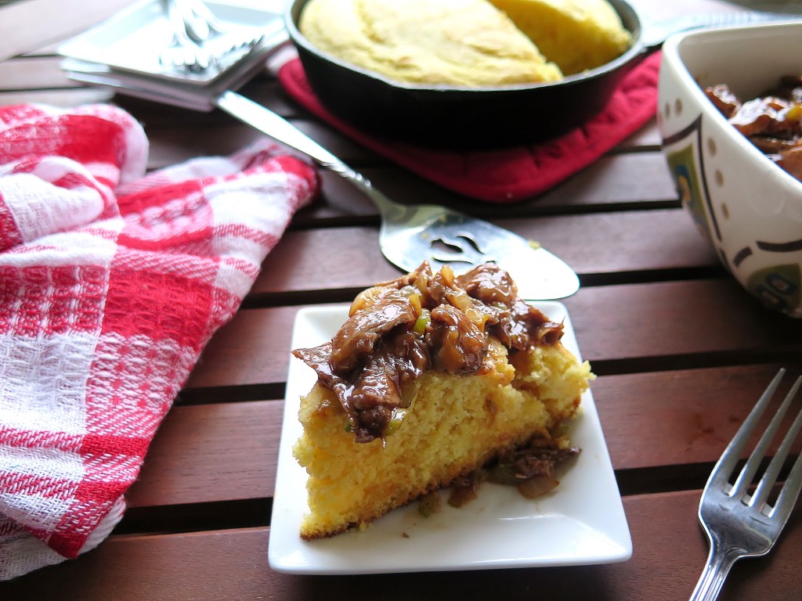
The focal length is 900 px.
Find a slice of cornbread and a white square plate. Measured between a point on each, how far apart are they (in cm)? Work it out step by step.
Slice of cornbread: at (428, 403), depth ≈ 34.5 cm
White square plate: at (467, 527), depth ≈ 33.8 cm
Offset in the image plane ≈ 4.8 cm
Depth offset = 34.5 - 33.8 = 0.7 cm
Total distance = √(offset in the image plane² + depth offset²) = √(4.8² + 0.7²) = 4.9 cm
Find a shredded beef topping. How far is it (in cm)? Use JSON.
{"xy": [420, 340], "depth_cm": 34.1}
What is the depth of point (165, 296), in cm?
39.7
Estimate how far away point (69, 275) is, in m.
0.391
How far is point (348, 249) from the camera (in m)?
0.462
